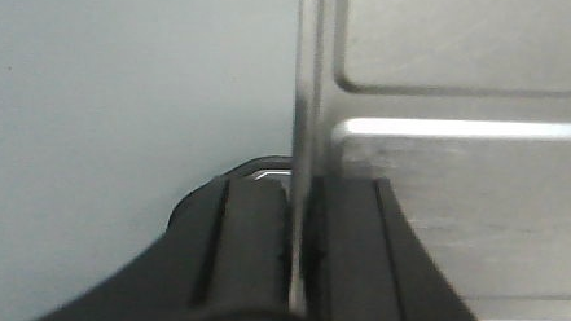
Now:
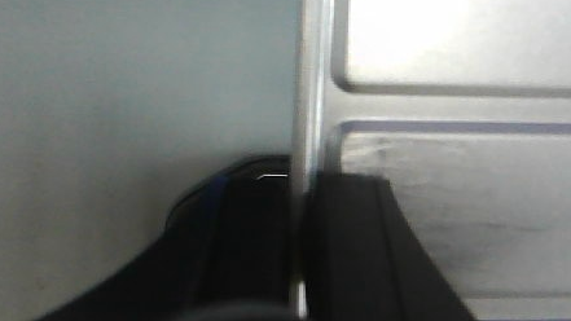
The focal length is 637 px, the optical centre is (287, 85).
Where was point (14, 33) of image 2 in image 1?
[12, 32]
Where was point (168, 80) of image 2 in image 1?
[167, 79]
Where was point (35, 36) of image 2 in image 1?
[33, 35]
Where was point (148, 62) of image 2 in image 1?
[146, 60]
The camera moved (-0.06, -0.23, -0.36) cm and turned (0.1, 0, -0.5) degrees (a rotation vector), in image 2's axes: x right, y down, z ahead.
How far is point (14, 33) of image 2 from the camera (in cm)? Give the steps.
Match in image 1: (12, 32)
Lens distortion: small
Corrected for the turn = (12, 32) rotated by (-0.1, 0, 0.5) degrees = (13, 31)
Shift in y = 31 - 33 = -2 px, too small to triangulate
Depth by eye ≈ 90.2 cm
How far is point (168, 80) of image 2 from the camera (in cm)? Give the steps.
Match in image 1: (167, 79)
Lens distortion: small
Corrected for the turn = (167, 79) rotated by (-0.1, 0, 0.5) degrees = (167, 79)
Shift in x = 167 - 168 = -1 px, too small to triangulate
Depth by eye ≈ 91.6 cm
